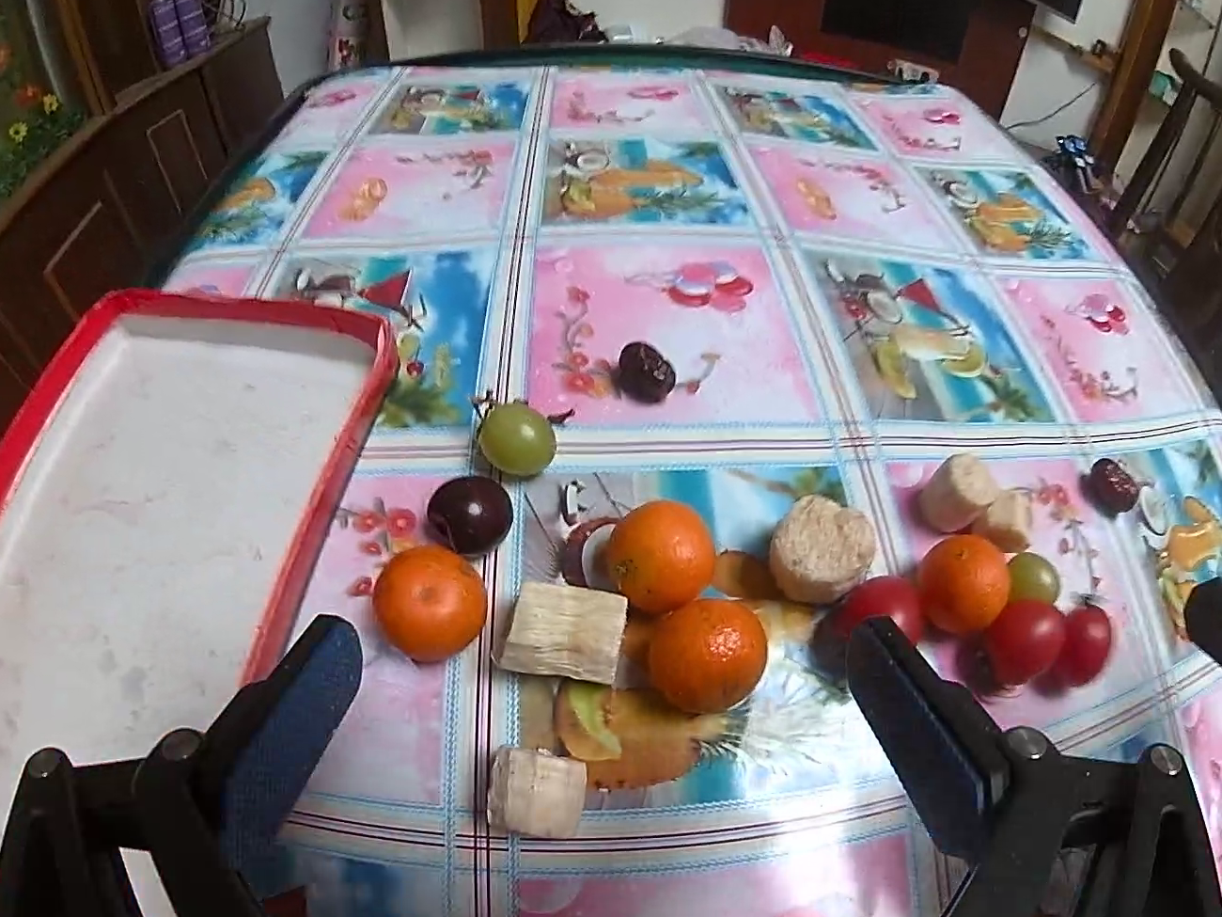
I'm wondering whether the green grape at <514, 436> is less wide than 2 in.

Yes.

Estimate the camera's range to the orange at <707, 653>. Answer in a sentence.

Looking through the camera, the orange at <707, 653> is about 5.9 in away.

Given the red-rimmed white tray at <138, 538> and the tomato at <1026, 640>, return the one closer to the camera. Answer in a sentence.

The red-rimmed white tray at <138, 538> and the tomato at <1026, 640> differ in depth, and the closer of them is the tomato.

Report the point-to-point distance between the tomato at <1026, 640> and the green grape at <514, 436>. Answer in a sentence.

The tomato at <1026, 640> and the green grape at <514, 436> sit about 7.7 in from each other.

